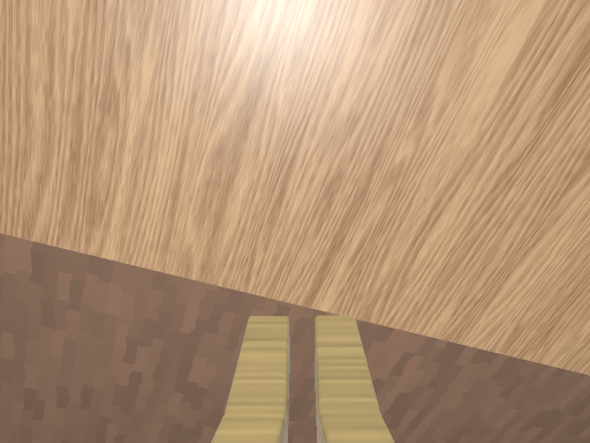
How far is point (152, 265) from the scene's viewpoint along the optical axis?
0.577 metres

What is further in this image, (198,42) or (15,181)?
(15,181)

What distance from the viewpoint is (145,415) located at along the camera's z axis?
1.757 m

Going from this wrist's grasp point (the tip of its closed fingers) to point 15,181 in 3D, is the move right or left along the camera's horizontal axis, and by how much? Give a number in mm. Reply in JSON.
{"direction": "left", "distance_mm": 280}

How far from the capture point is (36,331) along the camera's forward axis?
1.523m

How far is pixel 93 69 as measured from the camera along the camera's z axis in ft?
1.481

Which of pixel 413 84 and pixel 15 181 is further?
pixel 15 181

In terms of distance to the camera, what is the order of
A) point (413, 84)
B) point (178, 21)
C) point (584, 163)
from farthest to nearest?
point (584, 163)
point (413, 84)
point (178, 21)

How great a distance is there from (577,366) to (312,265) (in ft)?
1.284

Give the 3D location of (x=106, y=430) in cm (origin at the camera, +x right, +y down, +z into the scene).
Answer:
(-65.8, 73.0, 180.4)

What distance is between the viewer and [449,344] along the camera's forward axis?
5.139 ft

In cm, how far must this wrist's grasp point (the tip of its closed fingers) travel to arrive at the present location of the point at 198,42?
38.6

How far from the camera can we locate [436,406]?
68.48 inches

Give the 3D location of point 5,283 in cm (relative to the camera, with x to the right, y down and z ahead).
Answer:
(-79.4, 16.9, 141.5)

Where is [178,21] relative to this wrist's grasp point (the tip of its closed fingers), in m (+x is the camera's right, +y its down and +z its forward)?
(-0.098, -0.189, 0.324)

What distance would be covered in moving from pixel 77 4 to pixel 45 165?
0.163 metres

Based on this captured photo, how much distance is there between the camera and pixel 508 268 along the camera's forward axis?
583 millimetres

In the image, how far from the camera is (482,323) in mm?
632

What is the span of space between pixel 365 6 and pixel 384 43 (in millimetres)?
35

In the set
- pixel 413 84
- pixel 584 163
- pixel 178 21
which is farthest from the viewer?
pixel 584 163

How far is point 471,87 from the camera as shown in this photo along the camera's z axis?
463 millimetres

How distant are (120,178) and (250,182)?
0.423ft

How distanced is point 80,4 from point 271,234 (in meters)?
0.277

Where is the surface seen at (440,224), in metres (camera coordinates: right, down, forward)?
(0.154, 0.003, 0.548)

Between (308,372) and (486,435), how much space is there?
0.728 metres
